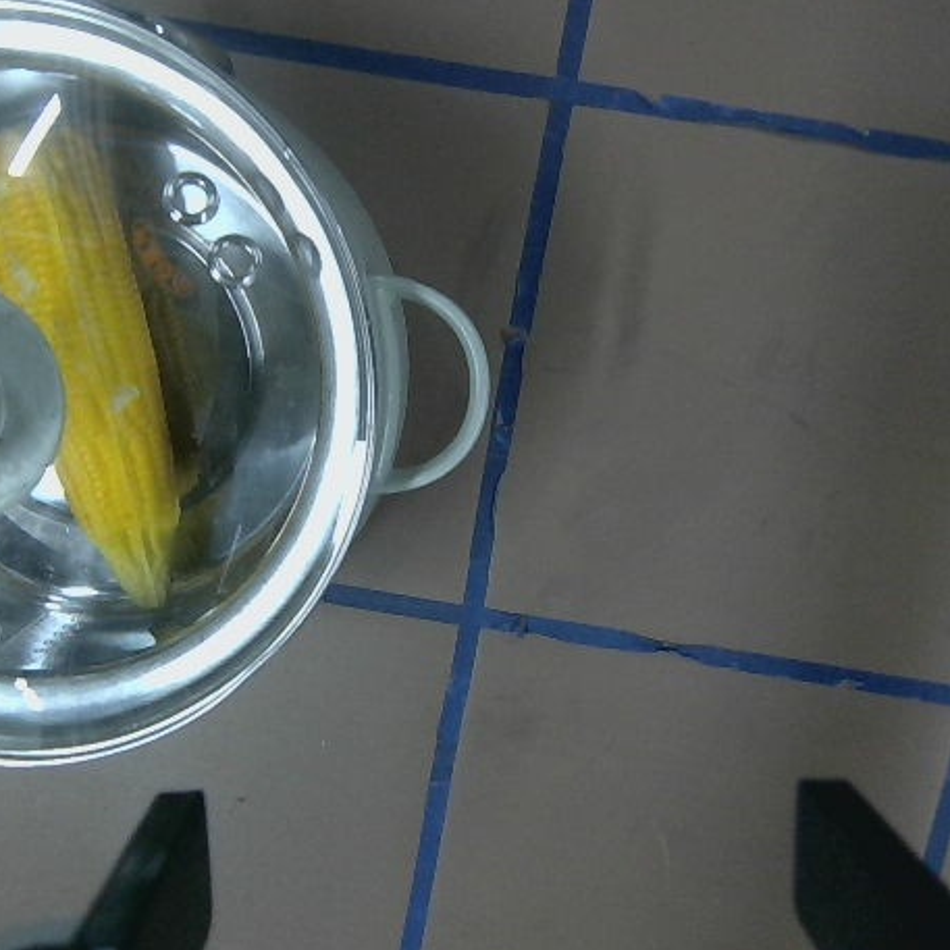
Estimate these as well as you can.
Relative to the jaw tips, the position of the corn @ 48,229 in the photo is higher.
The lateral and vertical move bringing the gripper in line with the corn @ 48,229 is 0.145 m left and 0.117 m up.
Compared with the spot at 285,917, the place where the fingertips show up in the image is higher.
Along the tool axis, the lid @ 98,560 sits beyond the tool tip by 0.227 m.
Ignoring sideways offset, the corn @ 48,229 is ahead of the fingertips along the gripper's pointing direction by 0.194 m.
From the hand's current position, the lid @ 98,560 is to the left.
